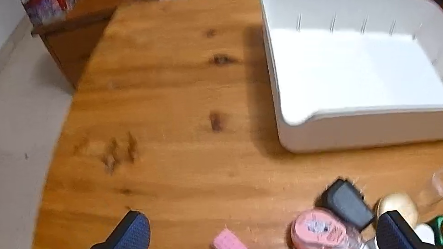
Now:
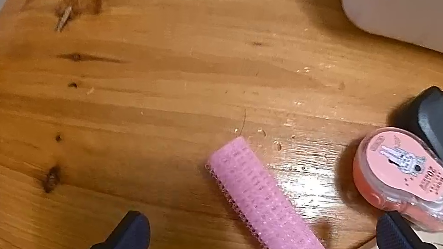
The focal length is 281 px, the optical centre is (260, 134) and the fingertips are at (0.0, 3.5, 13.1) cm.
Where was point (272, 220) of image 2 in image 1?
out of view
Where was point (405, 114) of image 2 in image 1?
[321, 199]
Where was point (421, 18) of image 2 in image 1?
[325, 139]
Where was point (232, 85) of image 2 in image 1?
[221, 201]
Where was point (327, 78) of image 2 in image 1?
[274, 187]
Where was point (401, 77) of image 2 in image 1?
[323, 174]
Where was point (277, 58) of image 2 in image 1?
[243, 181]
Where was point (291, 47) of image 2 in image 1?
[251, 172]
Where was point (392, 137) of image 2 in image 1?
[310, 215]
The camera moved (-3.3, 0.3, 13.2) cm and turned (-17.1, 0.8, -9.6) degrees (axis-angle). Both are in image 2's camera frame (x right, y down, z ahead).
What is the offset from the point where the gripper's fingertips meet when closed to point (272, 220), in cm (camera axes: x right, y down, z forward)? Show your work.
Match in image 1: out of view, so can't triangulate
Estimated depth ≈ 11.9 cm
Right of the camera ≈ 0.5 cm
Down from the camera ≈ 3.8 cm
Offset = (right, down, depth) − fingertips = (0.5, 3.8, 11.9) − (0.0, 3.5, 13.1) = (0.5, 0.3, -1.2) cm
Would closing now pinch that exact spot? yes
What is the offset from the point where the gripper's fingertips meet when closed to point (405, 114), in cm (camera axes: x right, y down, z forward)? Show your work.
Match in image 1: (321, 199)
Lens distortion: too large to triangulate
Estimated depth ≈ 14.9 cm
Right of the camera ≈ 8.6 cm
Down from the camera ≈ -1.2 cm
Offset = (right, down, depth) − fingertips = (8.6, -1.2, 14.9) − (0.0, 3.5, 13.1) = (8.6, -4.7, 1.8) cm
Would closing now pinch that exact spot? no
